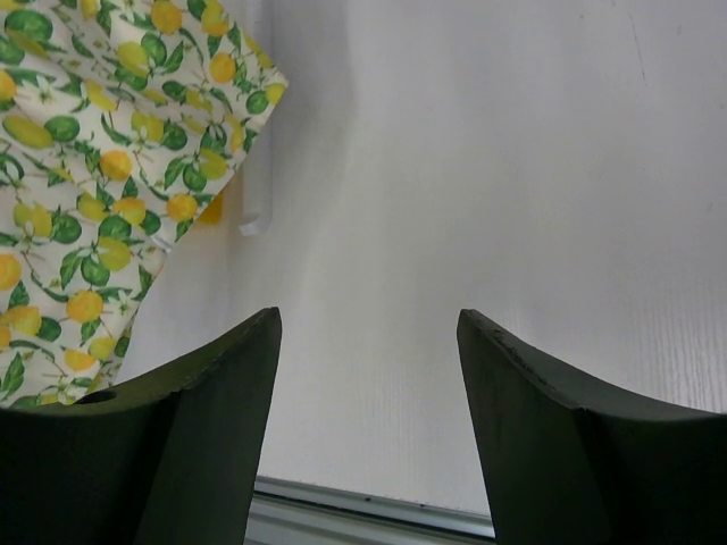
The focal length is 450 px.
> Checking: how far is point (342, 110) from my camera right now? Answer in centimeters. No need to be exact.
52
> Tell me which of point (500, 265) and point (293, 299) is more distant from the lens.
point (293, 299)
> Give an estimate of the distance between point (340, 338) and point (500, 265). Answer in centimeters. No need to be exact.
18
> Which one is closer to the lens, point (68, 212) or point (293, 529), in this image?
point (68, 212)
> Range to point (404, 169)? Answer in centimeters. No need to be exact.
47
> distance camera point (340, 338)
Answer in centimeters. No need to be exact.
47
